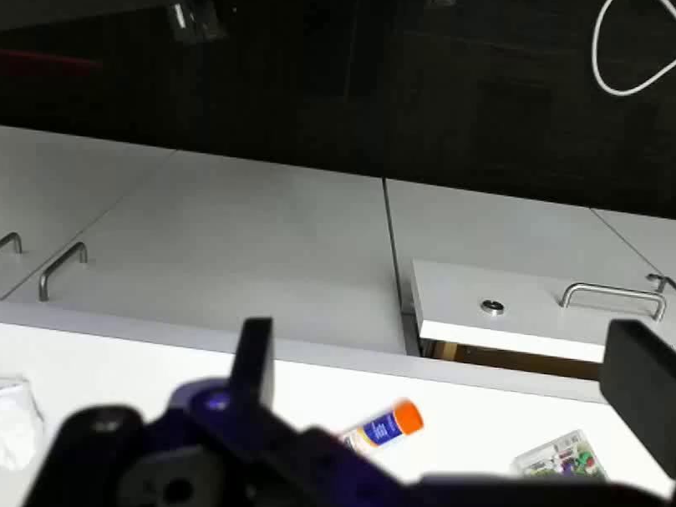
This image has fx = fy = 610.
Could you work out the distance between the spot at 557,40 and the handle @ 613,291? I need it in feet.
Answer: 2.3 ft
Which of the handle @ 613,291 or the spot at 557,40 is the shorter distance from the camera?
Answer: the handle @ 613,291
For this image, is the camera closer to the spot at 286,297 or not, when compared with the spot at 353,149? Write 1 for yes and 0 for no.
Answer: 1
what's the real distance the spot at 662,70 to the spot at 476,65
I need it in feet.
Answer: 1.2 ft
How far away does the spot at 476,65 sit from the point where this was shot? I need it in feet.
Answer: 4.0 ft
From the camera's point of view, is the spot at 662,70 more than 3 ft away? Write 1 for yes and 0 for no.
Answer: 1
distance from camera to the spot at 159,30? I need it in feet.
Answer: 3.9 ft
